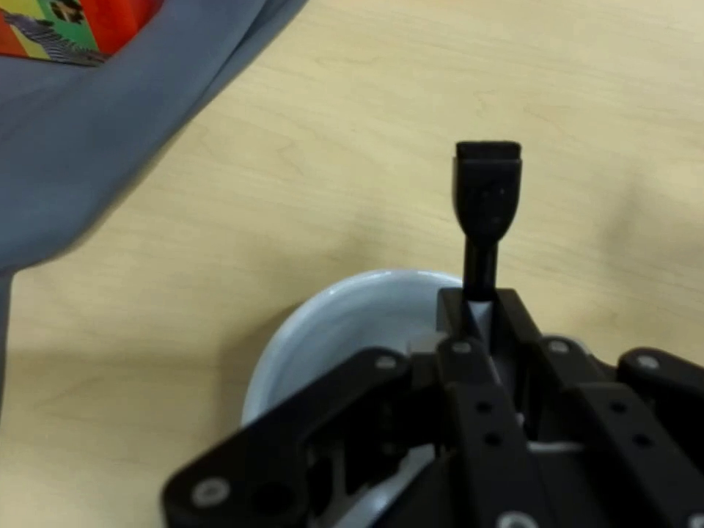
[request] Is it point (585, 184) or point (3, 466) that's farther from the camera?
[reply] point (585, 184)
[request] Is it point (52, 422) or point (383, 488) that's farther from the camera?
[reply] point (52, 422)
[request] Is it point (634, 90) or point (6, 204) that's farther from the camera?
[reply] point (634, 90)
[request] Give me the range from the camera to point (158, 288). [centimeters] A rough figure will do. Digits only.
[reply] 28
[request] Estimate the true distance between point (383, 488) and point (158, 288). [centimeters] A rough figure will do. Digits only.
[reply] 19
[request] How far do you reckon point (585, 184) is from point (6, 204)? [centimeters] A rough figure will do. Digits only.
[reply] 32
